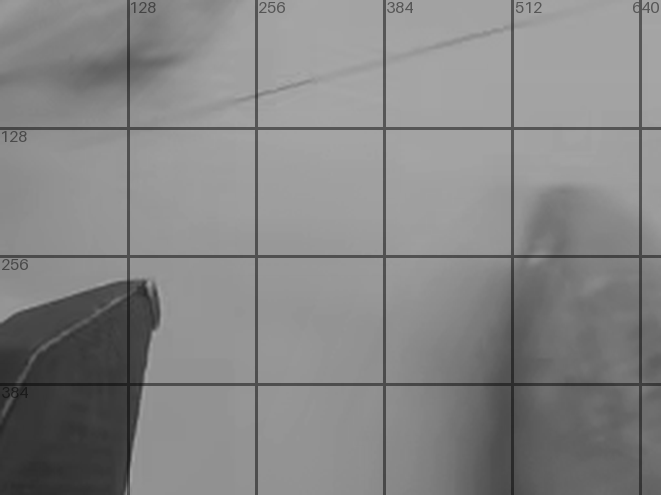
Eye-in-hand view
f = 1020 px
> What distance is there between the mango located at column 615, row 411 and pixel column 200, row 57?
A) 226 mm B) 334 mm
A)
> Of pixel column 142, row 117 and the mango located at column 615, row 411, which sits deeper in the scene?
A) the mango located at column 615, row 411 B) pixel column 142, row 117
B)
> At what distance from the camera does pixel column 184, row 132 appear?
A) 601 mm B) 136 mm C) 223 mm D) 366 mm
D)
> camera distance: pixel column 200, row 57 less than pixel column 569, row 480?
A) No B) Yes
A)
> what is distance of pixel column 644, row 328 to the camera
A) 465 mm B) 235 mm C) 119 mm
B)
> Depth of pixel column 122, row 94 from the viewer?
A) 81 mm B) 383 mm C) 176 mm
B)
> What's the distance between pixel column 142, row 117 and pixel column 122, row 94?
16 mm.
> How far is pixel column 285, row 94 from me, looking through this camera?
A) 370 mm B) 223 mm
A)
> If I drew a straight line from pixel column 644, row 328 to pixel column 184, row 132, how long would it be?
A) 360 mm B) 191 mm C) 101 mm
B)
